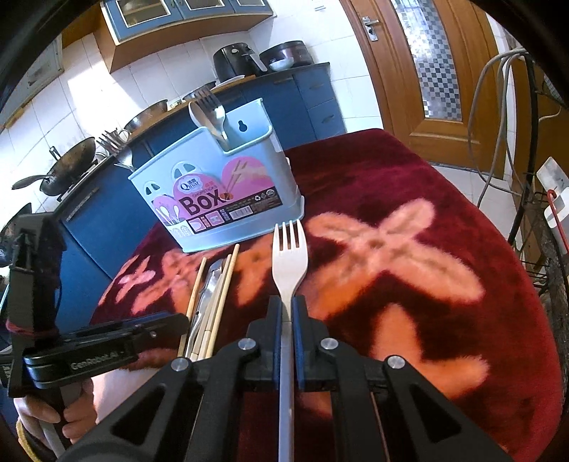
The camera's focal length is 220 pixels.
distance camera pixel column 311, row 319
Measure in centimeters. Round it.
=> Close to 10 centimeters.
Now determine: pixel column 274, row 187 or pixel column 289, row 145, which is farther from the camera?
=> Pixel column 289, row 145 is more distant.
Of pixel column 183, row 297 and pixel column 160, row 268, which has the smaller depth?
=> I'd say pixel column 183, row 297.
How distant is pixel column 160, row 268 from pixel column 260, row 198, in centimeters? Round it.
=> Looks like 19 centimeters.
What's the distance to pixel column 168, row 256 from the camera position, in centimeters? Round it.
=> 31 centimeters, roughly.
